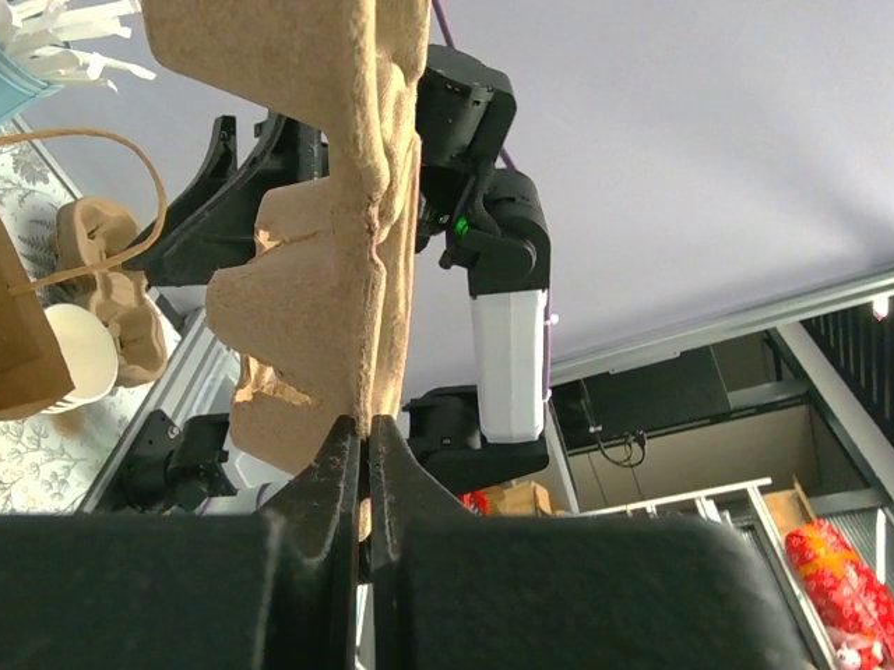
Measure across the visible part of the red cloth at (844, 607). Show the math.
Physical size ≈ 38.5 cm
Opposite edges: (825, 624), (878, 580)
Size in the image = √((878 − 825)² + (624 − 580)²) = 69 px
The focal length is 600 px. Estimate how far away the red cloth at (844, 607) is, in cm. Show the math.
Depth = focal length × physical size / size in the image = 600 × 38.5 / 69 = 334.8 cm
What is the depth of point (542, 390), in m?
0.511
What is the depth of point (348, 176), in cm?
12.3
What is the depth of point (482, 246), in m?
0.401
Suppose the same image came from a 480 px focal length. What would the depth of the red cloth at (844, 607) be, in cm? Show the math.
Depth = focal length × physical size / size in the image = 480 × 38.5 / 69 = 267.8 cm
